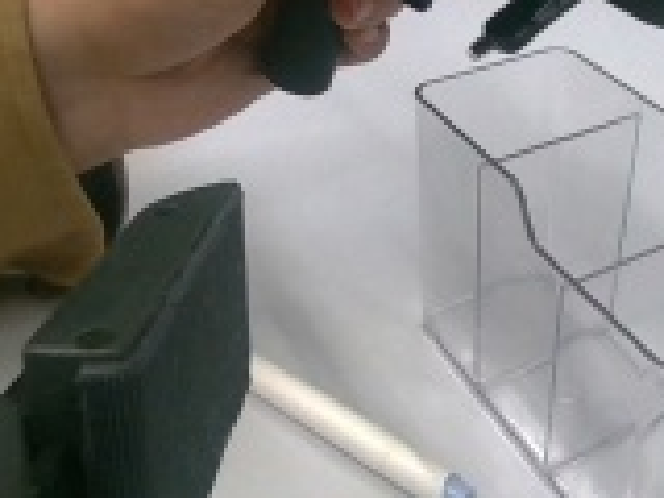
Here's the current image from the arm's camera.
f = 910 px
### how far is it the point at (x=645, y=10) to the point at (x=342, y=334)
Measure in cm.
17.6 cm

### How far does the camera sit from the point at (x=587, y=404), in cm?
24.3 cm

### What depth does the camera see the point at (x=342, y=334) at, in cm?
34.8 cm

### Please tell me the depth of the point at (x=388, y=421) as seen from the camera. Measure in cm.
31.3 cm

